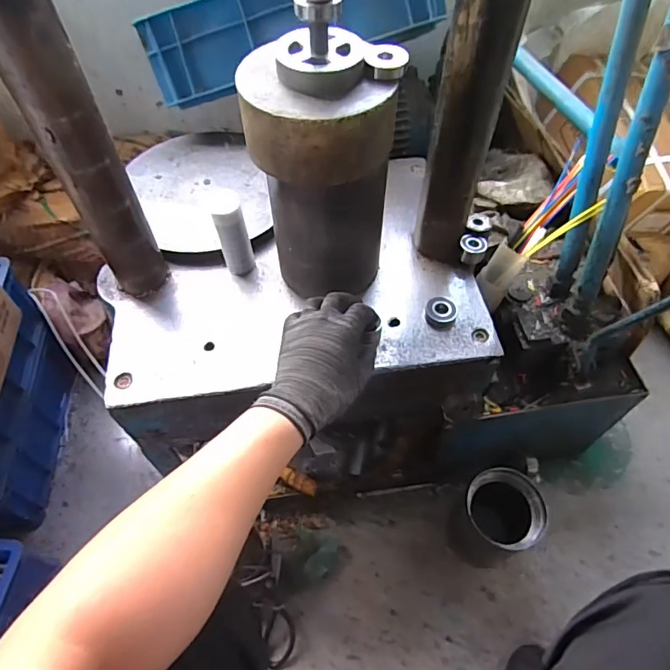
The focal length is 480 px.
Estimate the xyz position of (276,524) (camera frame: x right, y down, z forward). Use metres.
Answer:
(-0.107, 0.349, 0.889)

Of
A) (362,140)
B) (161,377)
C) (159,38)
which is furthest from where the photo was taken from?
(159,38)

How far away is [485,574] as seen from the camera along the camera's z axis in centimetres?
84.5

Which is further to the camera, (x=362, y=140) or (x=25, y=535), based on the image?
(x=25, y=535)

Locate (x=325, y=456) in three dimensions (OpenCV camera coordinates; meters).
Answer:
(-0.017, 0.223, 0.888)

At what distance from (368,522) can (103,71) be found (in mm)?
1014

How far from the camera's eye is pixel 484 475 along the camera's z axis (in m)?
0.773

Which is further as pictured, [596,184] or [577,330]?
[577,330]

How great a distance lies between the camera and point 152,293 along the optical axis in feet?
2.053

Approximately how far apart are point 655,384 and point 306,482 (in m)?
0.766

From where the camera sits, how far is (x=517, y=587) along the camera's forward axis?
0.832 m

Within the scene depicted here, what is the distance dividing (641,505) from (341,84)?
0.936 meters

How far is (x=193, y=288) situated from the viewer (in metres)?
0.645

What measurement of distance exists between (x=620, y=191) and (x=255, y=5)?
21.63 inches

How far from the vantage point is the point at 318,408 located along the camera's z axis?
1.527 ft

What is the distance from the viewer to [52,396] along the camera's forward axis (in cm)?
100.9

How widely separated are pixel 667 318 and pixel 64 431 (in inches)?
51.57

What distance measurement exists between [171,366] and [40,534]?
0.584 metres

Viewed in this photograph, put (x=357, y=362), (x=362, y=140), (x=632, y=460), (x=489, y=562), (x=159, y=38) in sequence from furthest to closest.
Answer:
(x=632, y=460), (x=489, y=562), (x=159, y=38), (x=357, y=362), (x=362, y=140)

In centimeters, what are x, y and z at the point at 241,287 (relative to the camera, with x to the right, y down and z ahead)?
(-12.5, -6.4, 64.4)

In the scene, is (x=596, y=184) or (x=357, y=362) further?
(x=596, y=184)

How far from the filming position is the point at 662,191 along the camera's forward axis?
0.882m

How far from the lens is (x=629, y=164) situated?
512 millimetres
